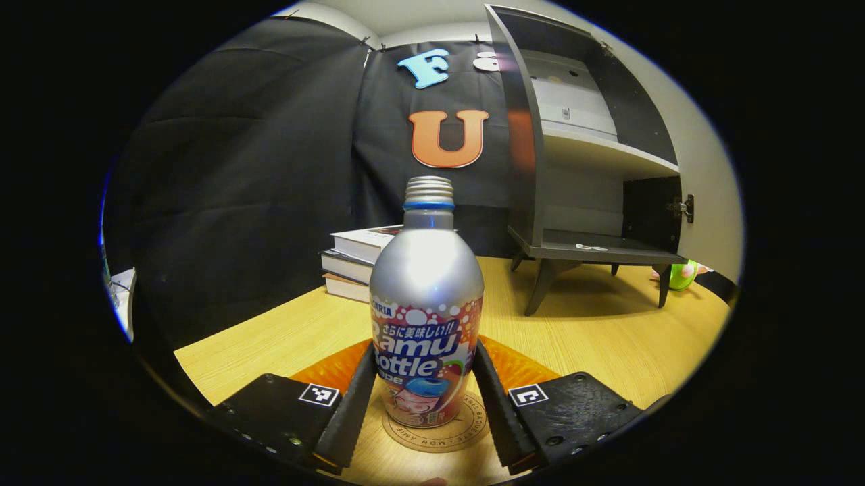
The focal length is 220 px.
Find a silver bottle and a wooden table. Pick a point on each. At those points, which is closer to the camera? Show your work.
Silver bottle: pixel (426, 304), depth ≈ 8.6 cm
Wooden table: pixel (595, 324), depth ≈ 25.8 cm
Comparison: 8.6 < 25.8
Closer: silver bottle
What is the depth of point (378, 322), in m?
0.096
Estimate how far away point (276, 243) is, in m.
0.619
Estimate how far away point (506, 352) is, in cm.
10.9
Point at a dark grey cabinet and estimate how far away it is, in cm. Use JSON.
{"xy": [527, 135], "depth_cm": 27.0}
